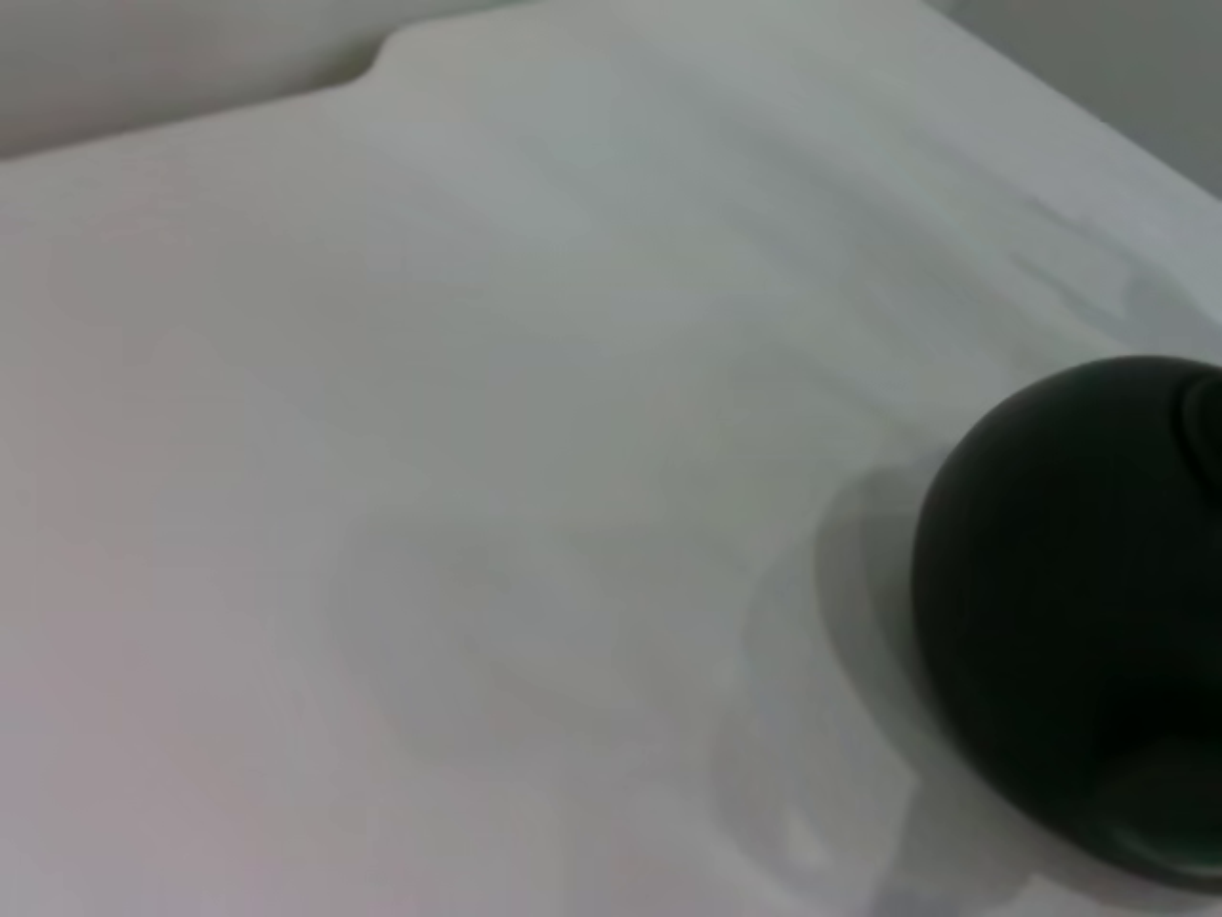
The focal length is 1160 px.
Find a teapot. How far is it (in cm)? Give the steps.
Pixel: (1081, 591)
Edge pixels: (1066, 371), (1066, 837)
Size in pixels = 837 − 371 = 466 px
True size ≈ 11.0 cm
Distance from the camera = focal length × true size / size in pixels = 1160 × 11.0 / 466 = 27.4 cm
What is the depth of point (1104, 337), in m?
0.434
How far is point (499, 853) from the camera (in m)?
0.237
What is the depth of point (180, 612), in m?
0.251
